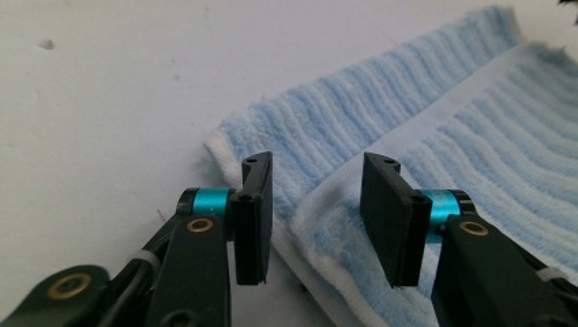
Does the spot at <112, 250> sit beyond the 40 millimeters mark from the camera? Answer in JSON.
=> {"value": true}
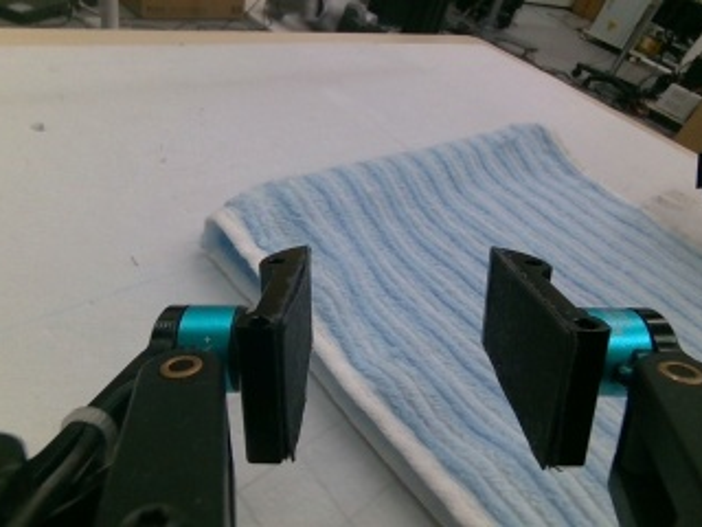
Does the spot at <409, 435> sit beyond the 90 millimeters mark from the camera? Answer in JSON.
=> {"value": true}
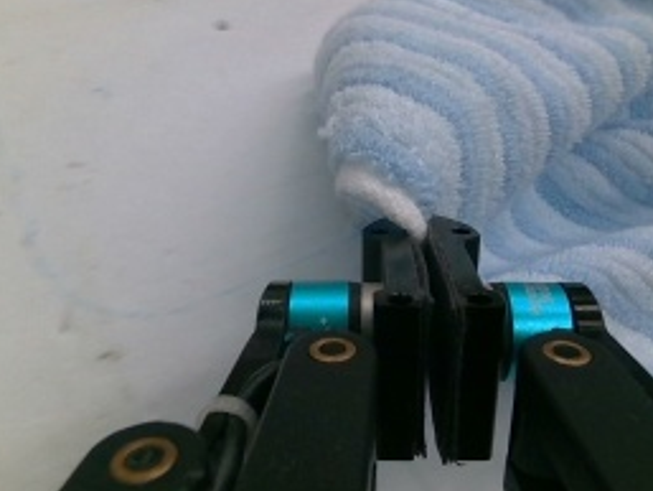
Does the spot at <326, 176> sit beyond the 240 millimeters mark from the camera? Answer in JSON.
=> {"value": false}
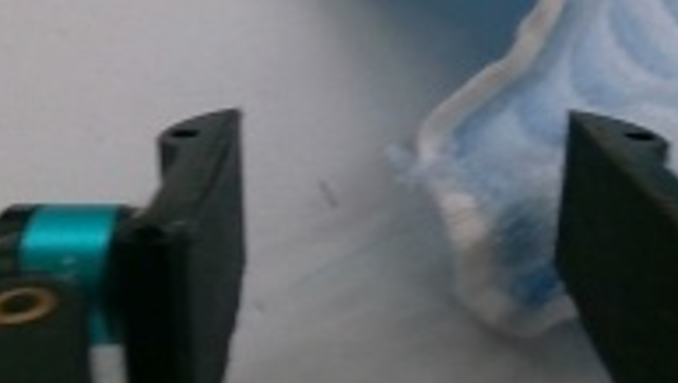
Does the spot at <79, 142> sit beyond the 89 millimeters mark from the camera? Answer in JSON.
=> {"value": true}
